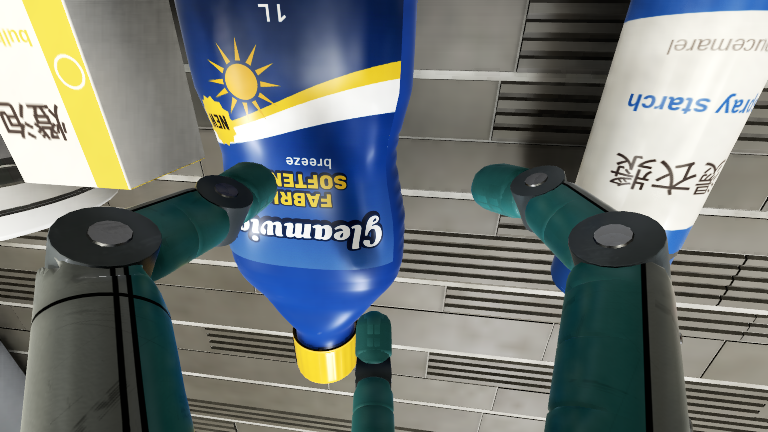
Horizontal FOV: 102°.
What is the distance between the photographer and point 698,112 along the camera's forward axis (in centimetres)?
14.8

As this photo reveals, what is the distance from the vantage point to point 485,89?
0.813 feet

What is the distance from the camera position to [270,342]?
40.5 centimetres

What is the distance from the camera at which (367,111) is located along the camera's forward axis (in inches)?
5.60

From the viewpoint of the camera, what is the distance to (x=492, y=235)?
304mm

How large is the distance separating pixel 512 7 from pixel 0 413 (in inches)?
33.33

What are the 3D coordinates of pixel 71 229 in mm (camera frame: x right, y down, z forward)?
(-60, 3, 60)

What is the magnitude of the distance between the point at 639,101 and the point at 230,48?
19.9cm

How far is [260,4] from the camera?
0.123m

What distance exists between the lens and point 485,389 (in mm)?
397

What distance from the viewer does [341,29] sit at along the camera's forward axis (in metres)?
0.125

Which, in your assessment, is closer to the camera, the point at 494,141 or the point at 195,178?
the point at 494,141

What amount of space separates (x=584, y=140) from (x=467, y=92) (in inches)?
4.06

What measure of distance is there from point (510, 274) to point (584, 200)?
254 millimetres

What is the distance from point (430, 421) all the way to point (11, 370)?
645mm

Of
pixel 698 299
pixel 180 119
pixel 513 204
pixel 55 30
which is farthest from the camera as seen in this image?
pixel 698 299

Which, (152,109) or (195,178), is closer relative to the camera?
(152,109)

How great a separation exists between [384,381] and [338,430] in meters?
0.422

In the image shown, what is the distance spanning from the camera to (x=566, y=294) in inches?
2.66

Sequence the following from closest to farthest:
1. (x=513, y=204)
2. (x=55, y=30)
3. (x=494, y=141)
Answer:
(x=513, y=204)
(x=55, y=30)
(x=494, y=141)

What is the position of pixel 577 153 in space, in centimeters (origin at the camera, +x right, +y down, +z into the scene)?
(16.2, -5.2, 26.1)

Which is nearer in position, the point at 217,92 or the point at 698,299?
the point at 217,92

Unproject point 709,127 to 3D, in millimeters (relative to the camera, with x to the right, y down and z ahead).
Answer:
(156, -42, 150)
